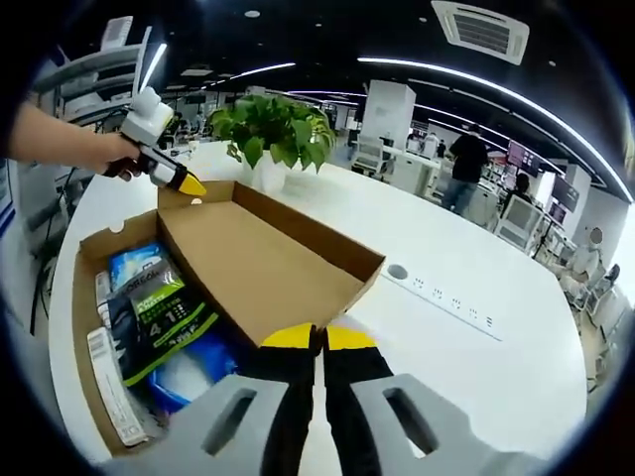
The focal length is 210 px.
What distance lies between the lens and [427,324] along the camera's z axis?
25.9 centimetres

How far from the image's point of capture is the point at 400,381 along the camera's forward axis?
0.05m

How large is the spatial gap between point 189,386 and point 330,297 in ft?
0.51

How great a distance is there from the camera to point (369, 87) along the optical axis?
4466 mm

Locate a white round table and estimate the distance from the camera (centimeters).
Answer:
(466, 347), 21.9 centimeters

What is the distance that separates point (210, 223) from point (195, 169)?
652mm

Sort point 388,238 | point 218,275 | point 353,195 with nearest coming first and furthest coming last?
point 218,275 < point 388,238 < point 353,195

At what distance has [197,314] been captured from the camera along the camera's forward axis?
157mm

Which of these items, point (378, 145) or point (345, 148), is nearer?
point (378, 145)

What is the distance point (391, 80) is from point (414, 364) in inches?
234.09

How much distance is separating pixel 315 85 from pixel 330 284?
264.30 inches

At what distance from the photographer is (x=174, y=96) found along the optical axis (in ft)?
13.52

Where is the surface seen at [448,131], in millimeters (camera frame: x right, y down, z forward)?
(3937, -3102, 4834)

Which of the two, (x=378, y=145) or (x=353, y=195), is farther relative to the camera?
(x=378, y=145)

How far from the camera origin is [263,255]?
0.23m

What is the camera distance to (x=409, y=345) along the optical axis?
0.747 ft

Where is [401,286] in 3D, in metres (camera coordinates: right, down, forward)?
(0.142, 0.088, 0.330)

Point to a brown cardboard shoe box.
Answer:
[89,297]

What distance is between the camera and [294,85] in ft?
17.29
